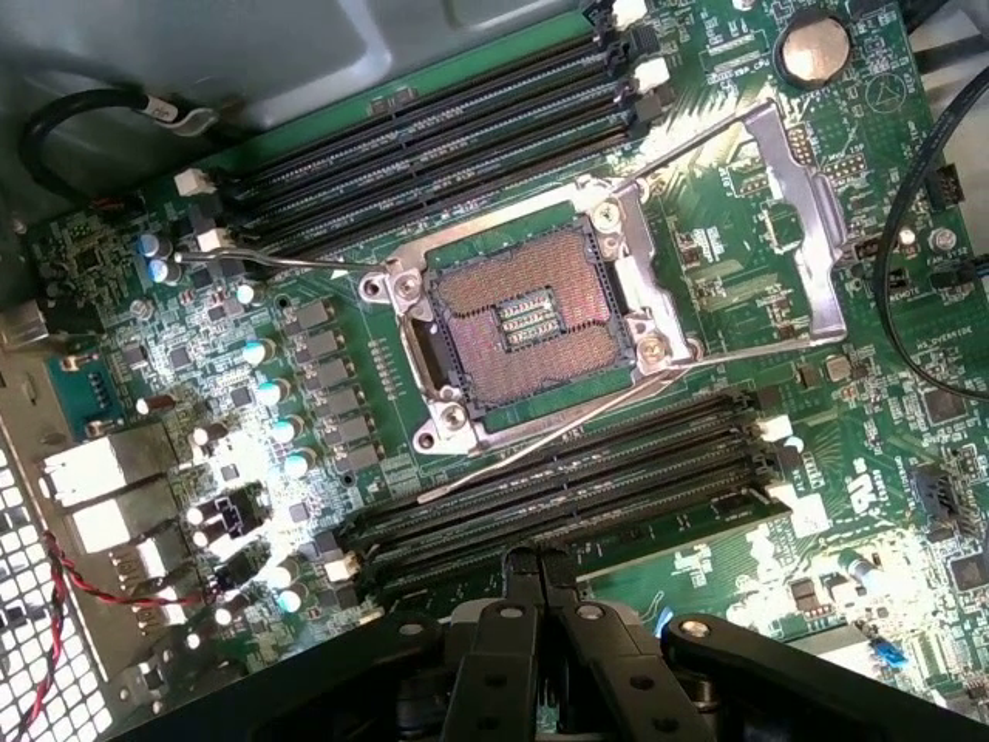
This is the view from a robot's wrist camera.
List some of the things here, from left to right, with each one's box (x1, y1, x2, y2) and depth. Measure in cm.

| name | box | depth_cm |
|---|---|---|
| green computer motherboard | [25, 0, 989, 720] | 21.5 |
| cylindrical capacitor | [134, 394, 176, 416] | 20.8 |
| cylindrical capacitor | [136, 233, 173, 260] | 20.7 |
| cylindrical capacitor | [148, 258, 182, 286] | 20.9 |
| cylindrical capacitor | [185, 499, 221, 527] | 21.0 |
| cylindrical capacitor | [192, 422, 229, 447] | 20.8 |
| cylindrical capacitor | [192, 519, 227, 549] | 21.1 |
| cylindrical capacitor | [213, 594, 252, 626] | 21.3 |
| black RAM slot | [224, 48, 606, 201] | 19.8 |
| cylindrical capacitor | [235, 283, 264, 306] | 20.6 |
| black RAM slot | [241, 79, 613, 235] | 20.4 |
| cylindrical capacitor | [243, 339, 275, 366] | 20.8 |
| cylindrical capacitor | [255, 379, 291, 407] | 20.8 |
| black RAM slot | [264, 127, 629, 260] | 20.5 |
| cylindrical capacitor | [267, 558, 300, 591] | 21.3 |
| cylindrical capacitor | [270, 416, 304, 445] | 20.9 |
| cylindrical capacitor | [277, 583, 308, 614] | 21.4 |
| cylindrical capacitor | [284, 448, 315, 479] | 21.0 |
| black RAM slot | [351, 390, 756, 530] | 19.3 |

